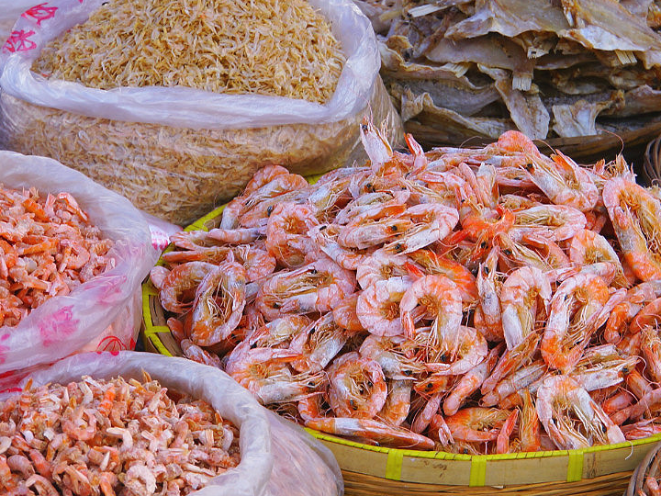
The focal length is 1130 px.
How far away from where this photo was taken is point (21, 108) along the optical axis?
2.33m

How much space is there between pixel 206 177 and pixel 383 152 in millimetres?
388

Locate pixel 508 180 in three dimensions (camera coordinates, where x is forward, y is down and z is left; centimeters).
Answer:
(212, -13, -34)

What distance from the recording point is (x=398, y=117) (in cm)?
271

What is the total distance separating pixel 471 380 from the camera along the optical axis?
181cm

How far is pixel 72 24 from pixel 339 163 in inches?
26.3

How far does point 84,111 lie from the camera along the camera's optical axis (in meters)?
2.25

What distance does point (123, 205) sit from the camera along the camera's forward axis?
6.65 ft

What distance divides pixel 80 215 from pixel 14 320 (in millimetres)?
300

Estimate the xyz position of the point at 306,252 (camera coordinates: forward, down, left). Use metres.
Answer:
(2.03, 0.01, 0.04)

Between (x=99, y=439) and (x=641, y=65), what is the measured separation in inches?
68.2

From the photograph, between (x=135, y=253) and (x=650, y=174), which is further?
(x=650, y=174)

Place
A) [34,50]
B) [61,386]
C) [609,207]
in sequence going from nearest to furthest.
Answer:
[61,386], [609,207], [34,50]

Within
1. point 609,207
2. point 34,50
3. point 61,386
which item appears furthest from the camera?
point 34,50

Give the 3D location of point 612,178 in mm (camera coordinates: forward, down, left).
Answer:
(2112, -131, -536)

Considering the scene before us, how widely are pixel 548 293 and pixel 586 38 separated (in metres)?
0.99

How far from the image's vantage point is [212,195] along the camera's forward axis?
2.38 metres

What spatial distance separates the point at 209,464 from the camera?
61.8 inches

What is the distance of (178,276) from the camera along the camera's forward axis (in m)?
2.13

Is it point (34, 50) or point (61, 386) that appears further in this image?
point (34, 50)

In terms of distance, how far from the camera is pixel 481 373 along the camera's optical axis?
1830 millimetres

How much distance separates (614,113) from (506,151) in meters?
0.66
